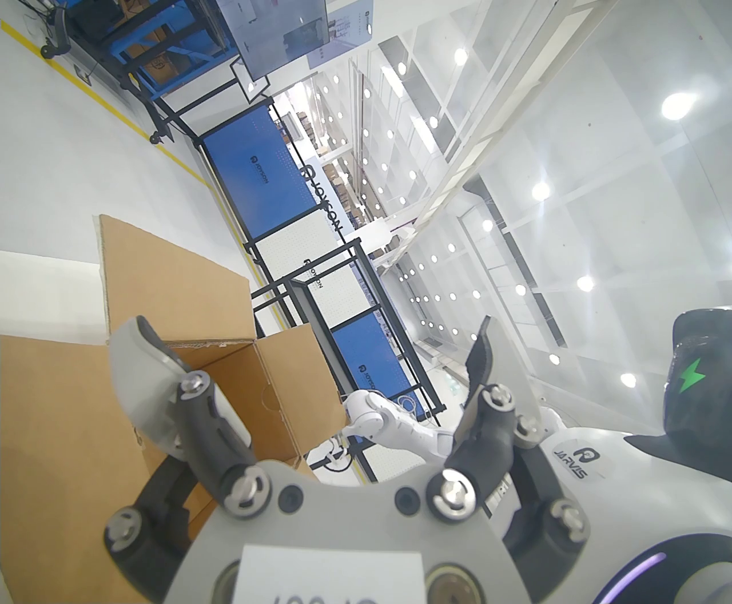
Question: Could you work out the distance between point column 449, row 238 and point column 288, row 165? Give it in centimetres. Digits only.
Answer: 501

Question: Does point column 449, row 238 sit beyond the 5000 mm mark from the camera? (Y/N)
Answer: Y

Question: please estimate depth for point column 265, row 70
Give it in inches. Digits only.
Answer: 93

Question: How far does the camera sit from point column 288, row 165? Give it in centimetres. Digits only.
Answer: 320

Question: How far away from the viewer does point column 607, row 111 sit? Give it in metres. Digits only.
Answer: 3.46

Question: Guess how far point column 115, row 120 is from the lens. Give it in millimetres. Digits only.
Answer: 1819

